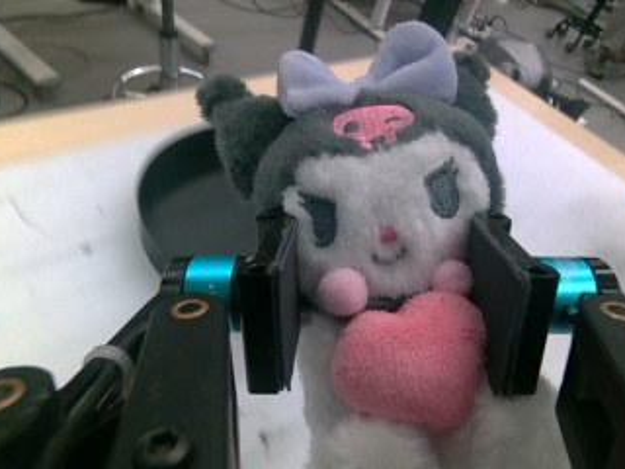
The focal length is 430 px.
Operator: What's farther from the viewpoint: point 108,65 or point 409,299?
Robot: point 108,65
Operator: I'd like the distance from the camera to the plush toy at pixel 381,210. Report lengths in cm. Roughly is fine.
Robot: 10 centimetres
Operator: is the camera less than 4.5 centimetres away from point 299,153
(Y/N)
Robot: N
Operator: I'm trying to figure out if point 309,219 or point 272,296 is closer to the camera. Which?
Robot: point 272,296
